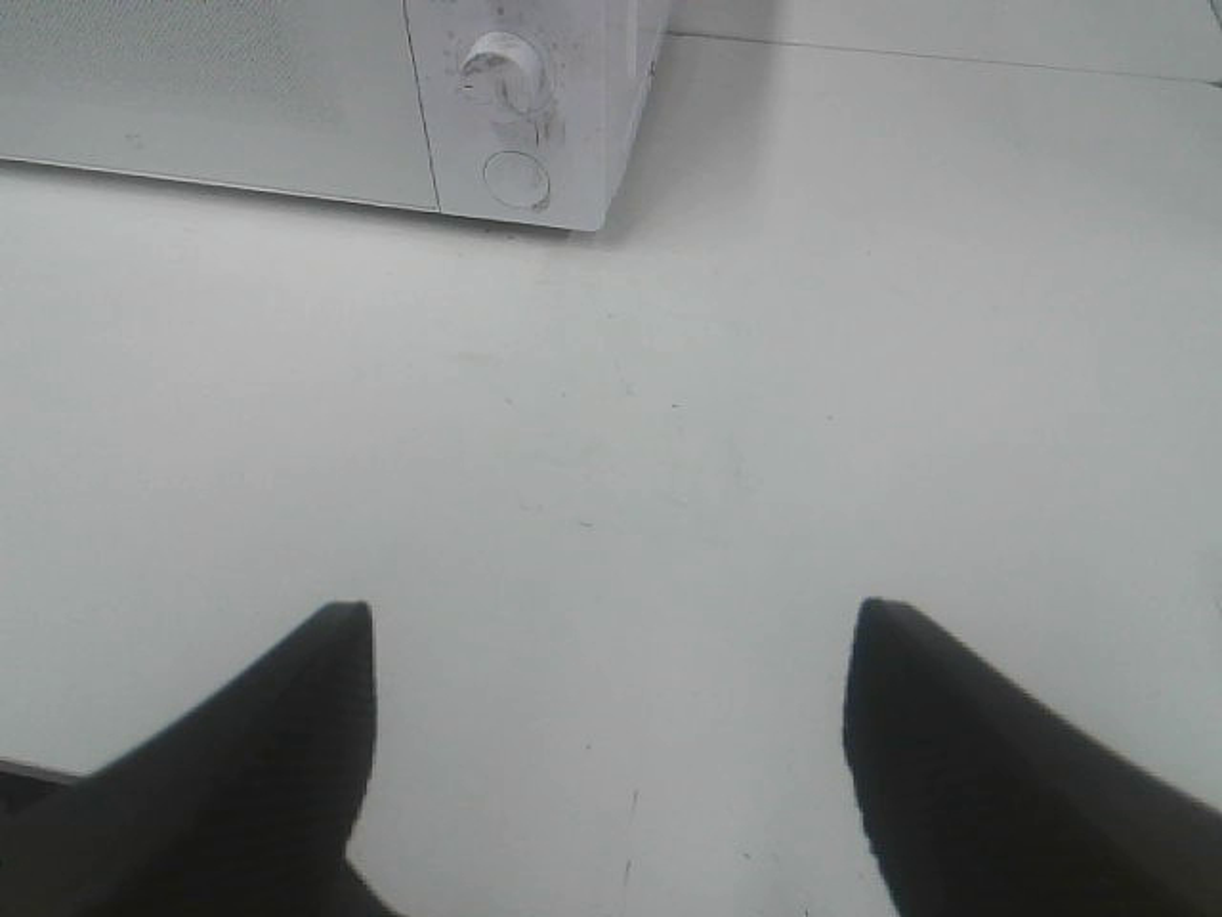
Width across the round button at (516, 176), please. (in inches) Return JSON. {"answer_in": 1.3}
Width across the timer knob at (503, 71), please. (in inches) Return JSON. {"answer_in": 1.6}
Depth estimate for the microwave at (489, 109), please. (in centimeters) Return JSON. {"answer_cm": 45.1}
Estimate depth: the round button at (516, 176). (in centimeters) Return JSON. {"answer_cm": 50.0}
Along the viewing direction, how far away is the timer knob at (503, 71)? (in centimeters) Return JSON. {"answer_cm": 43.4}
